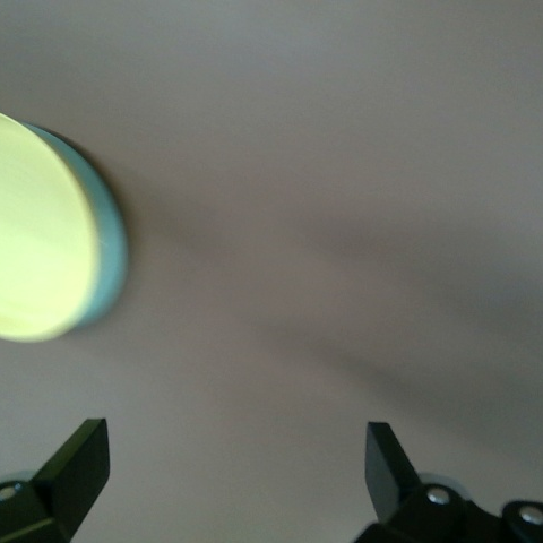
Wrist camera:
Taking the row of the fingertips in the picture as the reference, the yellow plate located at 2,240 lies above it.
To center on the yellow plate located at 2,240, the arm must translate left.
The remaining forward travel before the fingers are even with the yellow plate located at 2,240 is 8 in.
